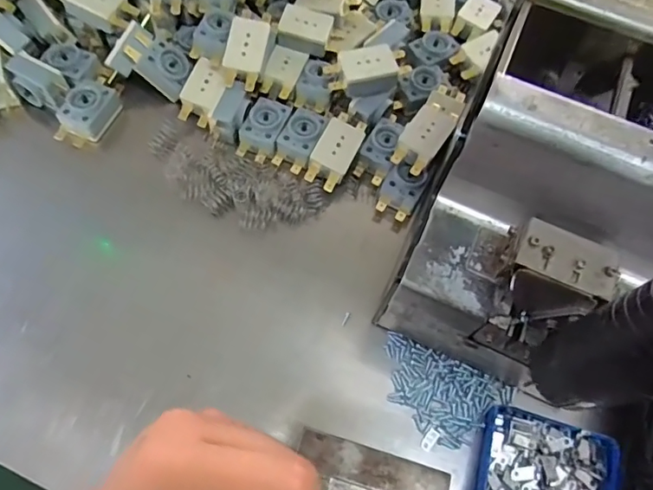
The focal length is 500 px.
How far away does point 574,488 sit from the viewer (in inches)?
10.58

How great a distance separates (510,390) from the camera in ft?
0.97

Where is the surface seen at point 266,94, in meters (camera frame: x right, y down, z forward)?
(-0.044, -0.111, 0.365)

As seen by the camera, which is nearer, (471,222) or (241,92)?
(471,222)

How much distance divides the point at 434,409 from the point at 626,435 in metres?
0.11

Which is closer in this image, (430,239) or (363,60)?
(430,239)

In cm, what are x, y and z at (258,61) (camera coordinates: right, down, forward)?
(-4.8, -12.9, 35.0)

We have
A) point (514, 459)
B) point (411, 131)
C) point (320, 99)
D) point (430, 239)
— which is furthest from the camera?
point (320, 99)

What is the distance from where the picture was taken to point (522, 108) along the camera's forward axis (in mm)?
203

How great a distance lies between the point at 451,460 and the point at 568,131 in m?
0.18

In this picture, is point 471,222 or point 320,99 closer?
point 471,222

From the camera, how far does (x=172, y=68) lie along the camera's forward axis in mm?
358

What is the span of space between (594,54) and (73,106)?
334 millimetres

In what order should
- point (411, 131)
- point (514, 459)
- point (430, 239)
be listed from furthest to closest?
point (411, 131)
point (514, 459)
point (430, 239)

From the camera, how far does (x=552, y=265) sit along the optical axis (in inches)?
8.62

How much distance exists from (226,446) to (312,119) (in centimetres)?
24.6

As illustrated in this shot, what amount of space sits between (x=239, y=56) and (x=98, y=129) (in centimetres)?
11.2

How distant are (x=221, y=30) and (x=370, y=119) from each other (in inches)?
4.90

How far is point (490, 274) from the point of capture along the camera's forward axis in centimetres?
24.0

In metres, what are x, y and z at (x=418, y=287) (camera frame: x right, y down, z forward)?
(0.044, 0.021, 0.237)

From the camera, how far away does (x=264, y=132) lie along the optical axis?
347 mm

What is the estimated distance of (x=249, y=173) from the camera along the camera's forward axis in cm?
34.5

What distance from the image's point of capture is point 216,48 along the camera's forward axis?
14.08 inches
